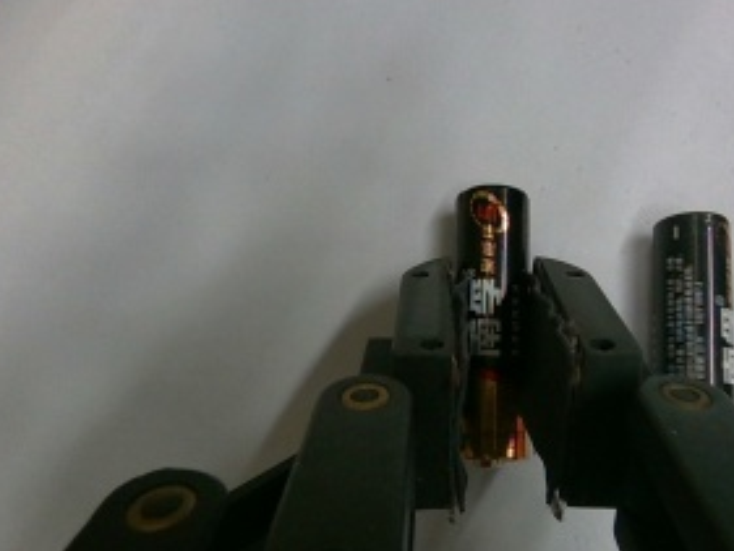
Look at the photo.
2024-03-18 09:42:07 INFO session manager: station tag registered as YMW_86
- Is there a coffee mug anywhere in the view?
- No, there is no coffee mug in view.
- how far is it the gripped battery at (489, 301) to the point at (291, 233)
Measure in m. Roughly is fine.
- The segment joining the gripped battery at (489, 301) and the point at (291, 233) has a length of 0.04 metres.
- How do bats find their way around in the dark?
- Many bats use echolocation, making high-pitched calls and listening for the echoes.
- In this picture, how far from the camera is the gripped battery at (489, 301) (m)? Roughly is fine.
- Relative to the camera, the gripped battery at (489, 301) sits at a depth of 0.09 metres.
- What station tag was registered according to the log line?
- YMW_86
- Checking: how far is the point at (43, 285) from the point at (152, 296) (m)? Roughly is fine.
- Measured point to point, the point at (43, 285) and the point at (152, 296) are 0.02 metres apart.
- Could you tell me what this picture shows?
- A dark robotic gripper has its two jaws on either side of a black and copper-coloured battery on a plain white surface, with another dark battery at the right edge.
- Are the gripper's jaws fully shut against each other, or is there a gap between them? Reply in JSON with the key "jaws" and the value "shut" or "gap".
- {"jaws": "gap"}
